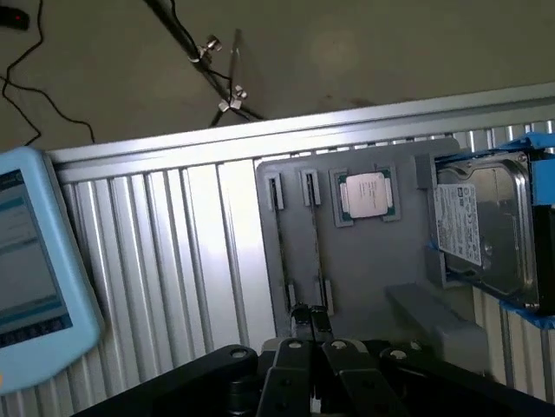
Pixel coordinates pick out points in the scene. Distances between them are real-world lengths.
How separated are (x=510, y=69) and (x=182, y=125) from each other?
1153 mm

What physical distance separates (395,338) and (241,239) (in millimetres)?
189

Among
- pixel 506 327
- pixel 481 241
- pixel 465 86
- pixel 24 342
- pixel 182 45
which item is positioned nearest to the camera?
pixel 481 241

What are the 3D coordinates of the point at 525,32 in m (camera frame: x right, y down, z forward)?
(0.852, -0.614, 1.156)

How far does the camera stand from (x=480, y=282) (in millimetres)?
260

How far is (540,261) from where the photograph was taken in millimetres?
199

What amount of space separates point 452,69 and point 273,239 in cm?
115.1

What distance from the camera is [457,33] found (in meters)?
1.168

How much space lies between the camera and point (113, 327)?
369mm

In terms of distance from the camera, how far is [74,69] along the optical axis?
120.9cm

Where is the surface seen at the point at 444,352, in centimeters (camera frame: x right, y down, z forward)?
(10.7, 8.9, 21.7)

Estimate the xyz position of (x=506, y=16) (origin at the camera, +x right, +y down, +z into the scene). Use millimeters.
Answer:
(788, -672, 1158)

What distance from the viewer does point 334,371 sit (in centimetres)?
9.1

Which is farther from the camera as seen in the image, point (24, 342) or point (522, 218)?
point (24, 342)

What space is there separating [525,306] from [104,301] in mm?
378

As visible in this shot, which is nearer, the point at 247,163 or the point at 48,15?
the point at 247,163

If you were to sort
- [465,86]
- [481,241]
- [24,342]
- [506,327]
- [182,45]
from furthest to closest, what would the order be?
[465,86], [182,45], [506,327], [24,342], [481,241]

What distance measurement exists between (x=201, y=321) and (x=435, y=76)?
3.883ft

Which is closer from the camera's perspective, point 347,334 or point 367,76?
point 347,334

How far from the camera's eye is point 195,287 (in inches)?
14.29

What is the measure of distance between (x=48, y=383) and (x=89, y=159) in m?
0.254

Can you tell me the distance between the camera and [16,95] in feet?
3.996

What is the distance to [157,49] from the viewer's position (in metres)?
1.199
